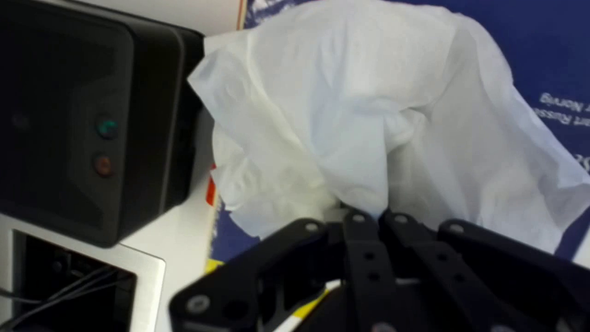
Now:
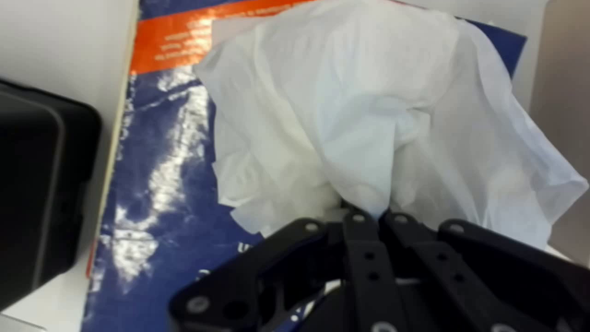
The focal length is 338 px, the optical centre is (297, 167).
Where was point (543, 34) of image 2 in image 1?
out of view
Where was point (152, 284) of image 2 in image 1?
hidden
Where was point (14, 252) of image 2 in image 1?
[146, 173]
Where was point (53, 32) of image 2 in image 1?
out of view
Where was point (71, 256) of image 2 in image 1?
[185, 188]
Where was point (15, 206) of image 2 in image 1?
[147, 124]
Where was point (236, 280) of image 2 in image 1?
on the gripper
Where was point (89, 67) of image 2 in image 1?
out of view
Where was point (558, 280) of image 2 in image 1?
on the gripper
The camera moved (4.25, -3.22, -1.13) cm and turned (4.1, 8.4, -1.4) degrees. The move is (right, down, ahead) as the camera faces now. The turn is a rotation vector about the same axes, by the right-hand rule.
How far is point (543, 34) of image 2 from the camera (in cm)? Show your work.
Match in image 1: out of view, so can't triangulate
Estimated depth: about 18.8 cm
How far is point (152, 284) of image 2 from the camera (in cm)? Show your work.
Match in image 1: hidden, so can't triangulate
Estimated depth: about 18.8 cm
